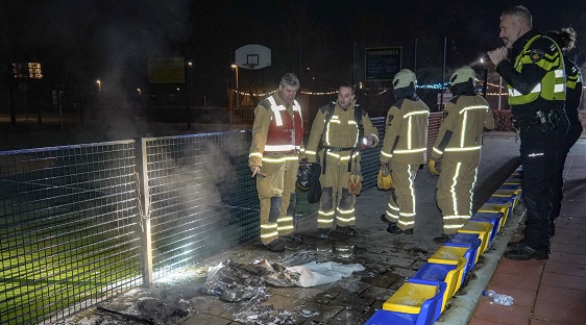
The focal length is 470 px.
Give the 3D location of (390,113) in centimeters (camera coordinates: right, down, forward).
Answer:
(127, -64, 606)

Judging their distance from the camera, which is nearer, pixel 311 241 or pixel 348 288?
pixel 348 288

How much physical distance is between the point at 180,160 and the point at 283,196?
137 cm

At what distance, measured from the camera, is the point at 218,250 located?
219 inches

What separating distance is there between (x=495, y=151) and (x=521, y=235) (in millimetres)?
11694

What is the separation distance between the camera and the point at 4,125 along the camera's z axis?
33.4 metres

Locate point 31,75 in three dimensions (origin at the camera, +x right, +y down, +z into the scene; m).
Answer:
(-19.88, -6.63, 35.31)

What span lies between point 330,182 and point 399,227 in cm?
112

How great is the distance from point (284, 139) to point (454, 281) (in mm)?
2726

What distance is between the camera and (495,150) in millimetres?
16318

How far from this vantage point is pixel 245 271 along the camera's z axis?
4.59 meters

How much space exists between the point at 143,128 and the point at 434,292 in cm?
2961

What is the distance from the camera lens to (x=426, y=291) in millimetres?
3099

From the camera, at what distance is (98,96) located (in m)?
47.8

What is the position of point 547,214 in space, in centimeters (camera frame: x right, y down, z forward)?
(237, 48, 434)

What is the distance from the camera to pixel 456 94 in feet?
19.0

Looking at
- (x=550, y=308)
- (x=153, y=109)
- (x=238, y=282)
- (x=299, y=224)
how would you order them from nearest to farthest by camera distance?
(x=550, y=308) < (x=238, y=282) < (x=299, y=224) < (x=153, y=109)

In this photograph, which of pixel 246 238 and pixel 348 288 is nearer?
pixel 348 288

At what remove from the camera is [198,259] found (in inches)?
204

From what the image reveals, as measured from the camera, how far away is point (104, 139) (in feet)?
74.1

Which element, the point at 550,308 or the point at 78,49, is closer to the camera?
the point at 550,308

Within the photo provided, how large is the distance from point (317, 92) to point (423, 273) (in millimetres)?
27313

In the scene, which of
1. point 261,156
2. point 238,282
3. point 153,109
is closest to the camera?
point 238,282
